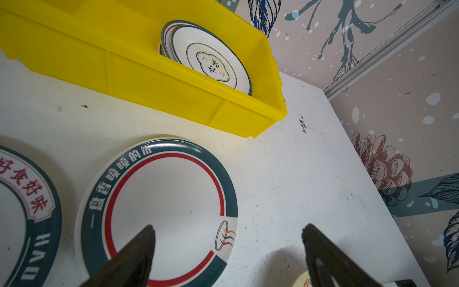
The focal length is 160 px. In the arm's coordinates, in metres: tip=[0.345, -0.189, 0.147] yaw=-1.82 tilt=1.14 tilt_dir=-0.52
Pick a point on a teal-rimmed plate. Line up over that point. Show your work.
Teal-rimmed plate: at (168, 198)
Spot straight below the gripper: (170, 246)
Error right in the image ~ -0.012 m
Error up in the image ~ 0.050 m
Image right, in the arm's axes = (cos(yaw), sin(yaw)) = (cos(-1.82), sin(-1.82)) = (-0.247, -0.969)
Image up, in the arm's axes = (-sin(yaw), cos(yaw)) = (0.969, -0.247)
Move = error right * image right + error up * image up = -0.012 * (-0.247, -0.969) + 0.050 * (0.969, -0.247) = (0.051, -0.001) m
New position = tip + move = (0.345, -0.189) + (0.051, -0.001) = (0.396, -0.190) m
Distance to move = sqrt(0.051**2 + (-0.001)**2) = 0.051 m
Lined up already (within 0.02 m)? 0.051 >= 0.02, so no
